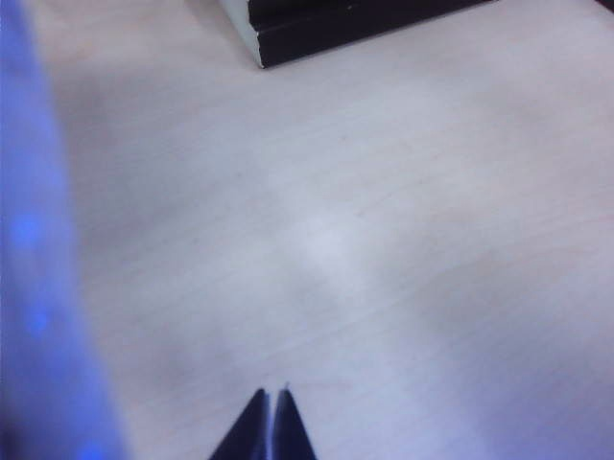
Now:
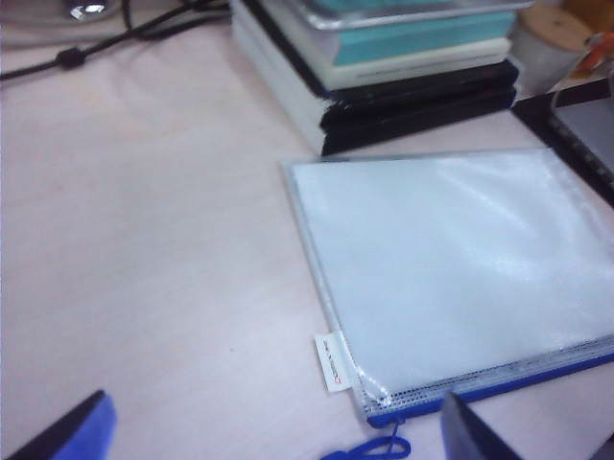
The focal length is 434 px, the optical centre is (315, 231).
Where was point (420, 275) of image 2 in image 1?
[378, 218]
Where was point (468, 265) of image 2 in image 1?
[461, 201]
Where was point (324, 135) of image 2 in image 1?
[257, 34]
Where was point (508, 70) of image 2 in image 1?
out of view
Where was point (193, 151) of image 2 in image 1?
[92, 78]
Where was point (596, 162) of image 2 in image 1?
out of view
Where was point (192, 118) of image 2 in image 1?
[102, 39]
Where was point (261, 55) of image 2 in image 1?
out of view
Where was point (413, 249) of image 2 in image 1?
[374, 182]
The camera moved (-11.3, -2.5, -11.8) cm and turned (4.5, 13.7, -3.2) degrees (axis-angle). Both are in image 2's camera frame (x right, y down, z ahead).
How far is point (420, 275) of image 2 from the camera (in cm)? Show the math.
Same point in image 1: (378, 218)
Lens distortion: small
With the camera's turn undone = (378, 218) rotated by (-4.5, -13.7, 3.2) degrees = (273, 253)
Shift in x = 273 - 420 = -147 px
Pixels from centre = 273 - 315 = -42 px
Depth = (focal length * move right - pixels from centre * move ahead) / shift = (434 * (-11.3) - (-42) * (-11.8)) / (-147) = (-4904.2 - 495.6) / (-147) = -5399.8 / (-147) = 36.7 cm
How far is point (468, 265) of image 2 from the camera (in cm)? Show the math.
Same point in image 1: (461, 201)
Lens distortion: small
With the camera's turn undone = (461, 201) rotated by (-4.5, -13.7, 3.2) degrees = (352, 241)
Shift in x = 352 - 468 = -116 px
Pixels from centre = 352 - 315 = 37 px
Depth = (focal length * move right - pixels from centre * move ahead) / shift = (434 * (-11.3) - 37 * (-11.8)) / (-116) = (-4904.2 - (-436.6)) / (-116) = -4467.6 / (-116) = 38.5 cm
